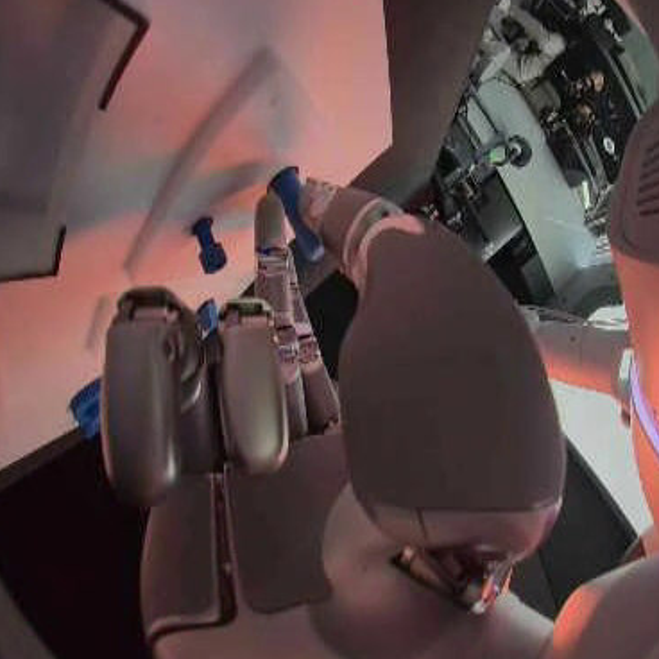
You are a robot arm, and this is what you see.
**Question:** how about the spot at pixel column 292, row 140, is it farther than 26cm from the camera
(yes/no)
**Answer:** no

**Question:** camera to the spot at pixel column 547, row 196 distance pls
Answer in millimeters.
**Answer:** 1856mm

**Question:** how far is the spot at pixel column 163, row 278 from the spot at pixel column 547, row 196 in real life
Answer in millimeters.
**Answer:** 3308mm

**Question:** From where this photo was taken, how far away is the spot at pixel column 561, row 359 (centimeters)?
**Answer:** 31cm

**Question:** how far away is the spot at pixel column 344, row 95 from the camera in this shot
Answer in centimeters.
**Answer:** 11cm

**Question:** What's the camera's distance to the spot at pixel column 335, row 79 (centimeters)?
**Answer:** 9cm

